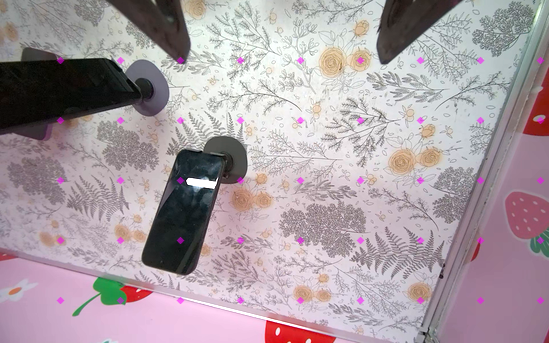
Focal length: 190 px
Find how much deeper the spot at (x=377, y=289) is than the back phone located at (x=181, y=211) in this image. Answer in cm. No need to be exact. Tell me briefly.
The gap is 11 cm.

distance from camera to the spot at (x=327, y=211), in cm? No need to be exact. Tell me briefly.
That's 33 cm.

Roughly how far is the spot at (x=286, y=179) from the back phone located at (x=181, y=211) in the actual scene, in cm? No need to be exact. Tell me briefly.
Approximately 16 cm.

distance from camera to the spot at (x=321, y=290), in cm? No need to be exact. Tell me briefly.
I'd estimate 37 cm.

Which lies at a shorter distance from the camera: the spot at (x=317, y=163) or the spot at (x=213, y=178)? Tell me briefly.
That would be the spot at (x=213, y=178).

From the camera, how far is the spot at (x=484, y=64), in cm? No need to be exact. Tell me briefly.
About 26 cm.

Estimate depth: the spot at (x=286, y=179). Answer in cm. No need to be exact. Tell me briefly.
Maybe 33 cm.

